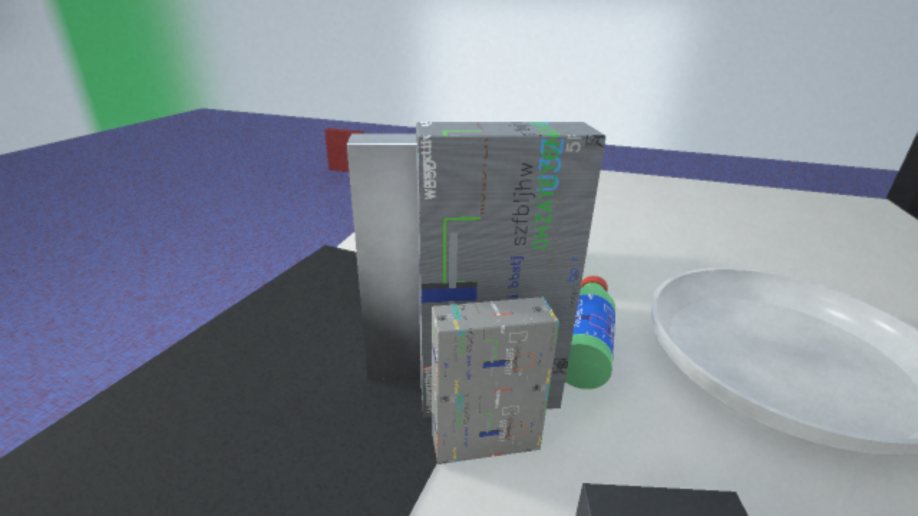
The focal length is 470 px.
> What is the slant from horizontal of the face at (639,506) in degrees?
0°
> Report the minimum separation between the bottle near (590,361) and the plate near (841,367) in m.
0.034 m
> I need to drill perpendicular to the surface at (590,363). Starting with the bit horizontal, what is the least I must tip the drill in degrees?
0°
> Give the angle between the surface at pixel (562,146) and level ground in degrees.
90°
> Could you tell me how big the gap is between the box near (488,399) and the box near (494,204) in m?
0.010 m
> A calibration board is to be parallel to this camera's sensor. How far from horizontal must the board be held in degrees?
62°
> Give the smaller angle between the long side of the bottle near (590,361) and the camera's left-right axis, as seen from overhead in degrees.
72°
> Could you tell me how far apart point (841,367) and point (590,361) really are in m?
0.250 m
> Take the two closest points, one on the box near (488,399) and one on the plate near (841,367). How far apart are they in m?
0.143 m
